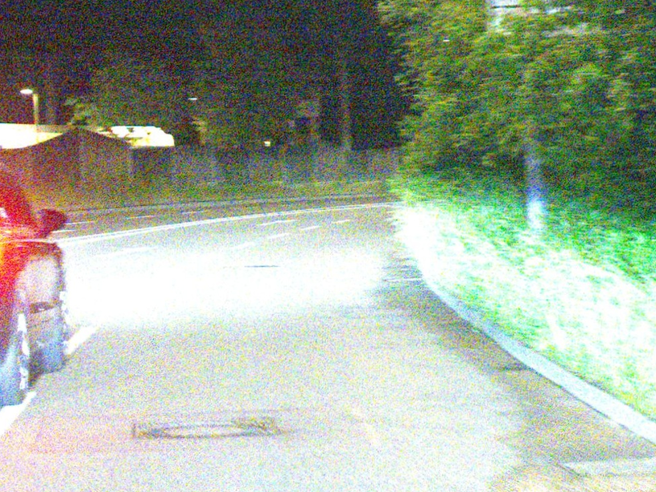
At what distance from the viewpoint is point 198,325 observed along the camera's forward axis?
21644mm

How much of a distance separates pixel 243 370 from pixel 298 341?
9.07 ft

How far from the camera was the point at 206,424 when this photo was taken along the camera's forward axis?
13.5 meters

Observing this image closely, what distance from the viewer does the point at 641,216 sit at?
1740 centimetres

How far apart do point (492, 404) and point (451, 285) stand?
13132 millimetres

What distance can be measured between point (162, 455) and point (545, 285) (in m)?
6.71

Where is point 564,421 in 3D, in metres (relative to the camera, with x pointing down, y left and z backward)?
(1.00, -1.36, -13.21)

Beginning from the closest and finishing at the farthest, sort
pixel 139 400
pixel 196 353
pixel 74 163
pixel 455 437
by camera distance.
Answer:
1. pixel 455 437
2. pixel 139 400
3. pixel 196 353
4. pixel 74 163

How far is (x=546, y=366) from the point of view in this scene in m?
16.2

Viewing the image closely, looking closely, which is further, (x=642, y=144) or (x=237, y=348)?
(x=237, y=348)

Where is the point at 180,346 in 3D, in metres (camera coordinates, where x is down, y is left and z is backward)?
(0.83, 1.22, -18.98)

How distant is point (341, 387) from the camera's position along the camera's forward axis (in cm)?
1544

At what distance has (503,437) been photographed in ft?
40.9

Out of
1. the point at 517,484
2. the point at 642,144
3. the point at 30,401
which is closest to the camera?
the point at 517,484

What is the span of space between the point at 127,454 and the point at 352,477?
1.50 meters

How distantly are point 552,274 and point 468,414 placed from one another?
162 inches

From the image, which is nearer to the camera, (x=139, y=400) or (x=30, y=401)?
(x=30, y=401)

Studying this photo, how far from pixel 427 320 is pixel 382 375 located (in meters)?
5.75

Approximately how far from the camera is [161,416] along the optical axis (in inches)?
544

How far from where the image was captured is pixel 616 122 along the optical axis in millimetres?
18063

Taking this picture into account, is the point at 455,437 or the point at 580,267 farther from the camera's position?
the point at 580,267

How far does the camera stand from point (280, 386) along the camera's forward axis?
15.5 m

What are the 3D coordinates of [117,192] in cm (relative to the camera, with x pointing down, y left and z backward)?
(-175, 695, -7557)
